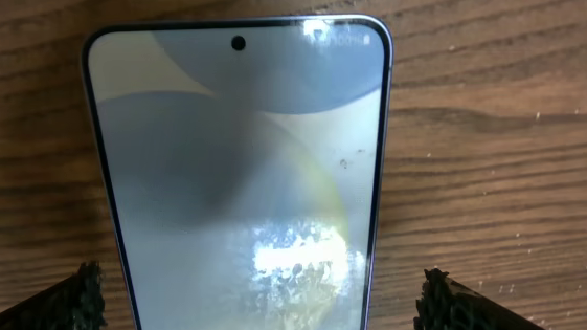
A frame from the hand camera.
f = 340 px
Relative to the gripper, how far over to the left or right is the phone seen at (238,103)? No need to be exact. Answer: 6 mm left or so.
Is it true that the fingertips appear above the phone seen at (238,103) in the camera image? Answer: No.
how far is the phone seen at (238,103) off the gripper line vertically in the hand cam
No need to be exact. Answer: About 49 mm up.
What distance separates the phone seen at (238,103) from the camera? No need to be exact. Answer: 90 mm from the camera.
